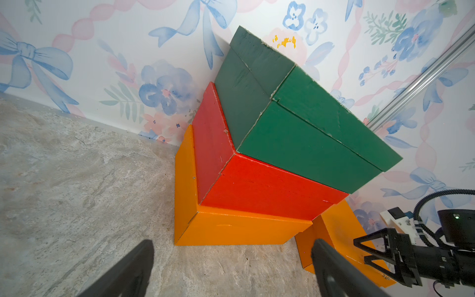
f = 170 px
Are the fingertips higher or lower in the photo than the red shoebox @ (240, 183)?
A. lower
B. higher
A
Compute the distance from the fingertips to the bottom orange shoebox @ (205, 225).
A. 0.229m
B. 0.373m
A
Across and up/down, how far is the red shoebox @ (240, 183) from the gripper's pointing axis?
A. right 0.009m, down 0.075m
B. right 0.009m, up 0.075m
A
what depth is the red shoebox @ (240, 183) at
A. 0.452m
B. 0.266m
B
